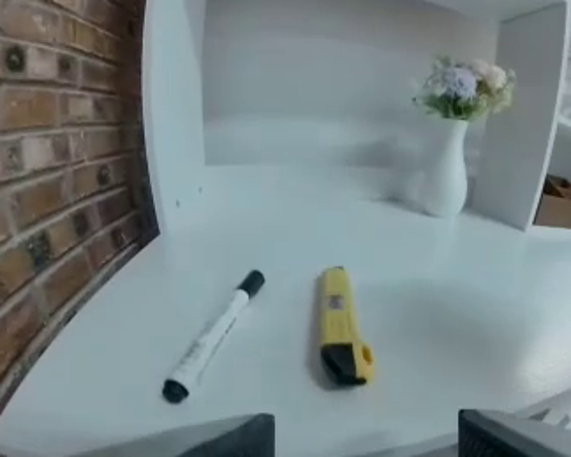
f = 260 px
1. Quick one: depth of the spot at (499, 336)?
It's 153 millimeters away.
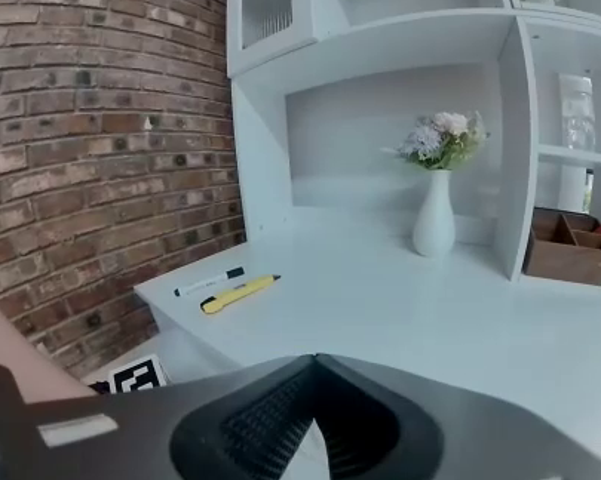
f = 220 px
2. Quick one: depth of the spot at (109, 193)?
It's 466 millimeters away.
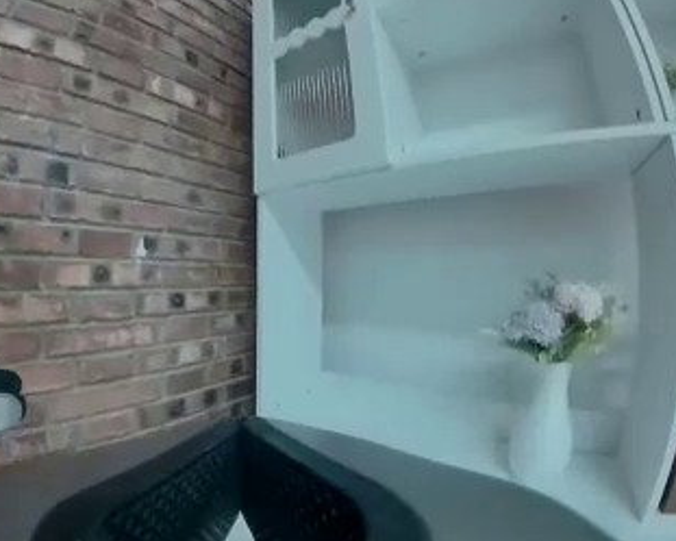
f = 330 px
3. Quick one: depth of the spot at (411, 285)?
It's 845 millimeters away.
